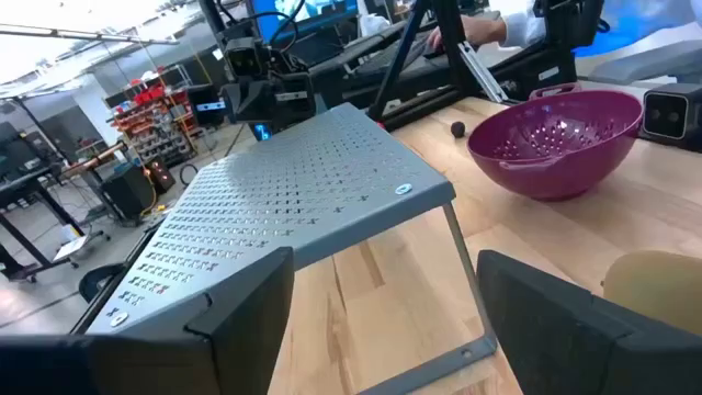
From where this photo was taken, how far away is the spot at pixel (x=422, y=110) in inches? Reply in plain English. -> By my estimate, the spot at pixel (x=422, y=110) is 29.5in from the camera.
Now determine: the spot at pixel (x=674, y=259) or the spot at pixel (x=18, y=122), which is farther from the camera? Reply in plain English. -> Between the spot at pixel (x=674, y=259) and the spot at pixel (x=18, y=122), the more distant from the lens is the spot at pixel (x=18, y=122).
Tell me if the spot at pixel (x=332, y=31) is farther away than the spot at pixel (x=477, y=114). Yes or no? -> yes
